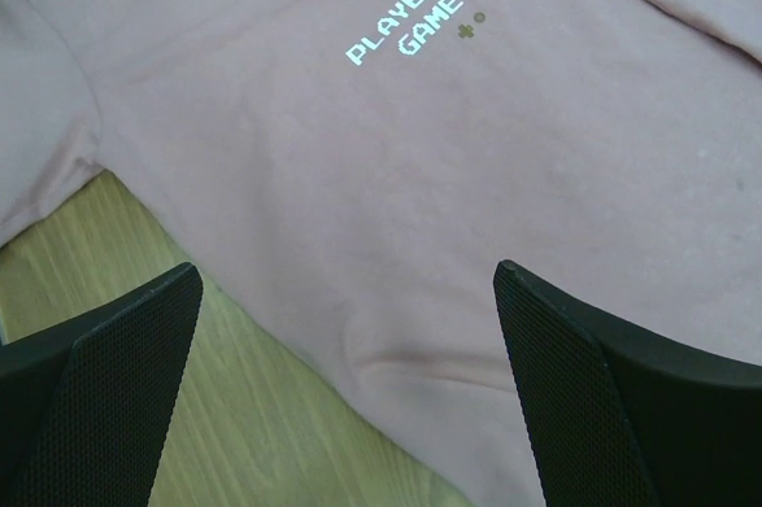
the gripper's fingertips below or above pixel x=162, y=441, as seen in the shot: above
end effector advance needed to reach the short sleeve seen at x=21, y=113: 17.3 centimetres
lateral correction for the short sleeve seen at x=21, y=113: left
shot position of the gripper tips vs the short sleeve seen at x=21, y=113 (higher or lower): lower
